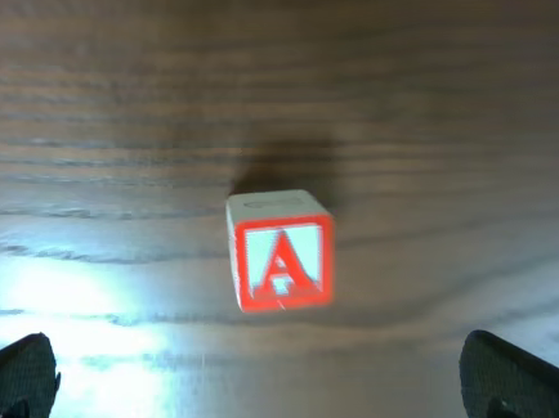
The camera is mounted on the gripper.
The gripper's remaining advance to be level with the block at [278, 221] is 4.1cm.
